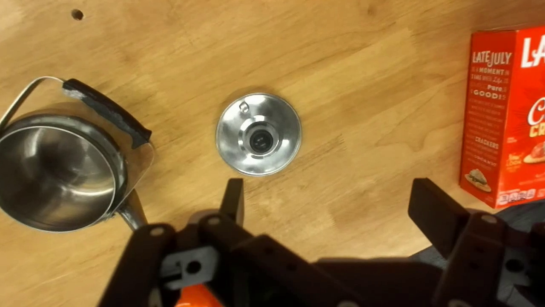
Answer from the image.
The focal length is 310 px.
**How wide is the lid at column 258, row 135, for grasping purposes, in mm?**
97 mm.

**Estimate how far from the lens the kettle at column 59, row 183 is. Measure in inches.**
12.8 in.

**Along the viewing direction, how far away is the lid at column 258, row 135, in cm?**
35.1 cm.

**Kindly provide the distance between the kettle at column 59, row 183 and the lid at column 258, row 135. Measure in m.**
0.213 m.

